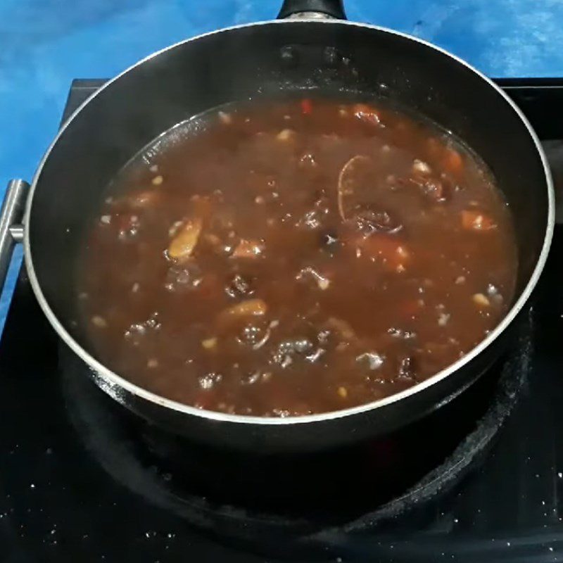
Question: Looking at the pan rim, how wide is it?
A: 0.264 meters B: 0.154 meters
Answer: A: 0.264 meters

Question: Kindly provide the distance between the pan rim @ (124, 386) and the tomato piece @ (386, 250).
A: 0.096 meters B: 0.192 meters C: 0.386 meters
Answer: B: 0.192 meters

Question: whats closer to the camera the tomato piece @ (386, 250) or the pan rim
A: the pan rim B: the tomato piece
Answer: A: the pan rim

